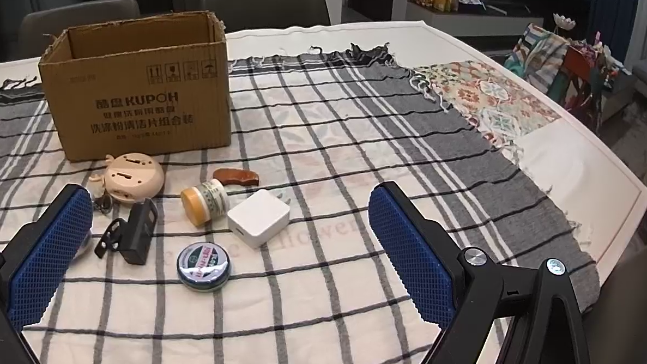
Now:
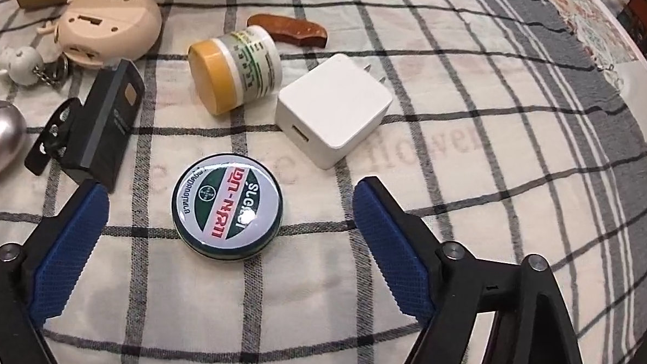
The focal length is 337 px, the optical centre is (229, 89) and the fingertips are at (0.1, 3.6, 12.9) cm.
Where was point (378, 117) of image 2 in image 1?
[281, 220]
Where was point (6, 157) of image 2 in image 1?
[81, 250]
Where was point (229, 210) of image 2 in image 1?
[203, 266]
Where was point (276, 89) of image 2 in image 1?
[226, 211]
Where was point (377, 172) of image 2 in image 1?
[284, 248]
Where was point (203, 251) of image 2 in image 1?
[193, 288]
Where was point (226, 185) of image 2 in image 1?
[202, 255]
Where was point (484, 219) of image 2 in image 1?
[356, 268]
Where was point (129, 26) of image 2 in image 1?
[147, 180]
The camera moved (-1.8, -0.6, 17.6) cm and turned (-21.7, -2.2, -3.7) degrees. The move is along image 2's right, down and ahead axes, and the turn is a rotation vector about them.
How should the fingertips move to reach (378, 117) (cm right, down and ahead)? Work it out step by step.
Match in image 1: (281, 220)
Lens distortion: small
With the camera's turn undone = (281, 220) rotated by (21.7, 2.2, 3.7) degrees = (286, 90)
Disparity in x = 286 − 378 = -92 px
Pixels from centre = 286 − 229 = 57 px
Depth = (focal length × move right − pixels from centre × move ahead) ÷ disparity = (337 × (-1.8) − 57 × 17.6) ÷ (-92) = (-606.6 − 1003.2) ÷ (-92) = -1609.8 ÷ (-92) = 17.5 cm
Right of the camera ≈ 8.3 cm
Down from the camera ≈ 1.6 cm
Offset = (right, down, depth) − fingertips = (8.3, 1.6, 17.5) − (0.1, 3.6, 12.9) = (8.2, -2.0, 4.6) cm
If I closed now, would that point be between the fingertips? no
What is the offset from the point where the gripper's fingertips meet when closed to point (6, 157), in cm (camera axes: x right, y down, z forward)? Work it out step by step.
Match in image 1: (81, 250)
Lens distortion: significant, but it mostly cancels in the depth
With the camera's turn undone = (81, 250) rotated by (21.7, 2.2, 3.7) degrees = (104, 102)
Disparity in x = 104 − 6 = 98 px
Pixels from centre = 104 − 229 = -125 px
Depth = (focal length × move right − pixels from centre × move ahead) ÷ disparity = (337 × (-1.8) − (-125) × 17.6) ÷ 98 = (-606.6 − (-2200)) ÷ 98 = 1593.4 ÷ 98 = 16.3 cm
Right of the camera ≈ -13.1 cm
Down from the camera ≈ 4.0 cm
Offset = (right, down, depth) − fingertips = (-13.1, 4.0, 16.3) − (0.1, 3.6, 12.9) = (-13.2, 0.4, 3.4) cm
If I closed now, would that point be between the fingertips? no
